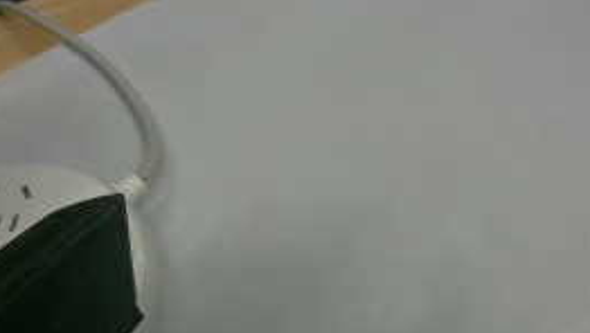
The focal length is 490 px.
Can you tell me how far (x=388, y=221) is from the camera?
215 millimetres

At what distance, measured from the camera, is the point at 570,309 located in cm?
18.4

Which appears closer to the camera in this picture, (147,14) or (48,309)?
(48,309)

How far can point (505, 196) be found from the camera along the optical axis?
221mm

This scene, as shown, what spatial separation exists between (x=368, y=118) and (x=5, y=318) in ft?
0.700

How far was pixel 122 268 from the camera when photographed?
0.283ft

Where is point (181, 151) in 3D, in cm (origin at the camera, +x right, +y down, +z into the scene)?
(-5.6, -0.7, 24.6)

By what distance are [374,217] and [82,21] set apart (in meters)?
0.234

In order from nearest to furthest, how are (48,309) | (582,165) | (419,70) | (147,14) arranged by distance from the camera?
(48,309)
(582,165)
(419,70)
(147,14)

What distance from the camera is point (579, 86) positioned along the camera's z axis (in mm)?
267

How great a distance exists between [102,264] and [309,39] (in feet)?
0.792

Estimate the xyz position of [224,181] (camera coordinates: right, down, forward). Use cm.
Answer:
(-3.3, 0.7, 23.3)

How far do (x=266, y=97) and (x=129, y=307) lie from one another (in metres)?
0.192

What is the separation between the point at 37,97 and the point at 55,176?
0.313 ft

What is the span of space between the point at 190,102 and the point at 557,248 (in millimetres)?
194

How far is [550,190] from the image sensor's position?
22.2cm

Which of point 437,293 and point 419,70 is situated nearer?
point 437,293

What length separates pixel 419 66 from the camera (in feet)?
0.923

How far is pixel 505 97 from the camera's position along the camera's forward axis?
26.3cm

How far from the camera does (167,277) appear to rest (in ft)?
0.662

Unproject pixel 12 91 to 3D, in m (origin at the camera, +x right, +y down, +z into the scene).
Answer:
(-0.154, -0.041, 0.278)

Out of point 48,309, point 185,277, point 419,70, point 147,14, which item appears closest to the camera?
point 48,309

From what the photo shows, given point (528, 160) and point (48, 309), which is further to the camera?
point (528, 160)
